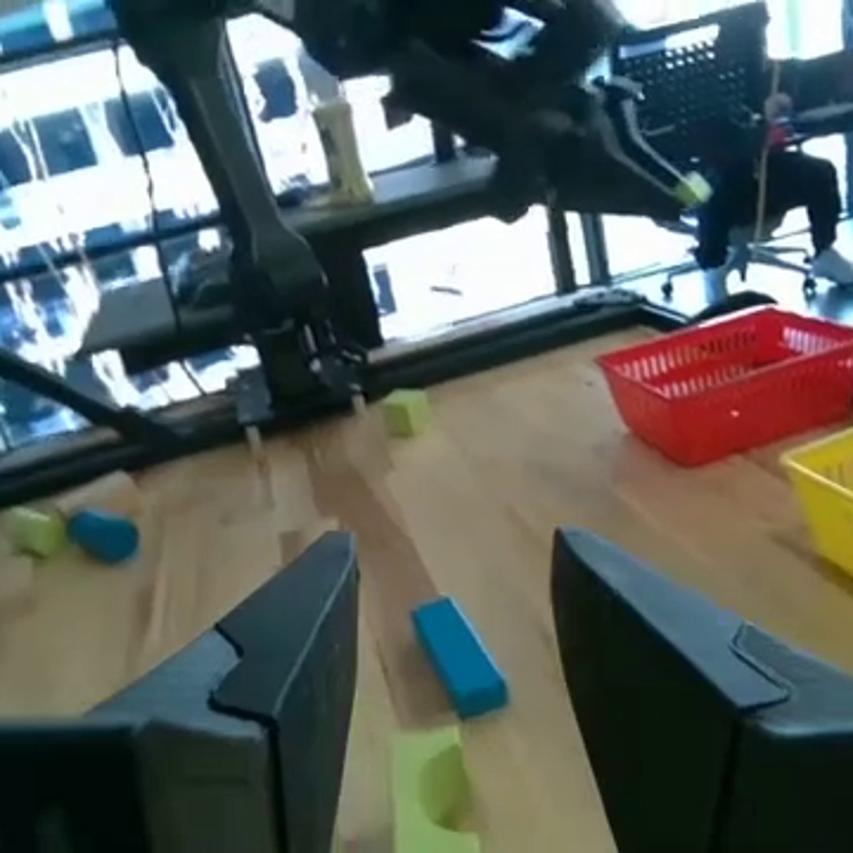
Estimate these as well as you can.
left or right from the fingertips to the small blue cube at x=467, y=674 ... right
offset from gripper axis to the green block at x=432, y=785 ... right by 0.7 centimeters / down by 17.5 centimeters
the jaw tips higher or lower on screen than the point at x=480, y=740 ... higher
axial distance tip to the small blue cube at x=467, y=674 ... 19.3 centimeters
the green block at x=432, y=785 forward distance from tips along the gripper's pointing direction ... 13.1 centimeters
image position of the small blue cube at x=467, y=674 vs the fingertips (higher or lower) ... lower
